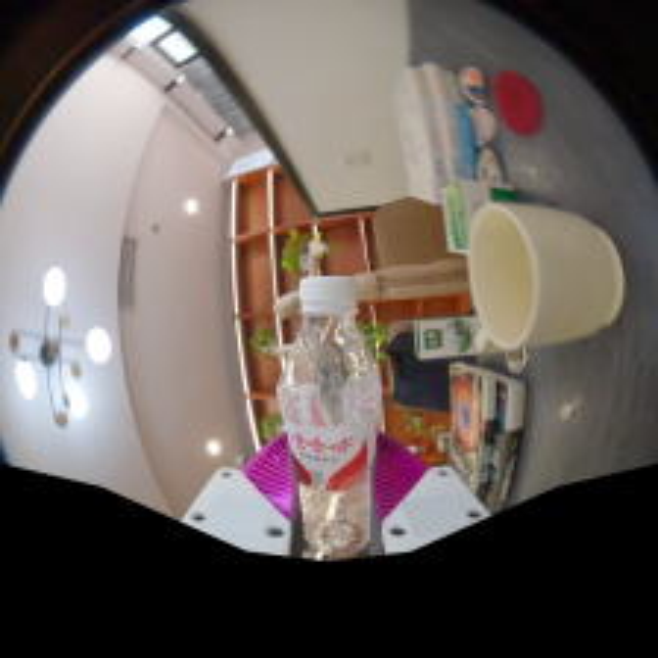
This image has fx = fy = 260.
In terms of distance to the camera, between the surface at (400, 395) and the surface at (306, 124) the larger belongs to the surface at (400, 395).
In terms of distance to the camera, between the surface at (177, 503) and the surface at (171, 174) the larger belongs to the surface at (171, 174).
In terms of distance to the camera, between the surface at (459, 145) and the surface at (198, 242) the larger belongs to the surface at (198, 242).
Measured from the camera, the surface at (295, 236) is 2.19 m away.
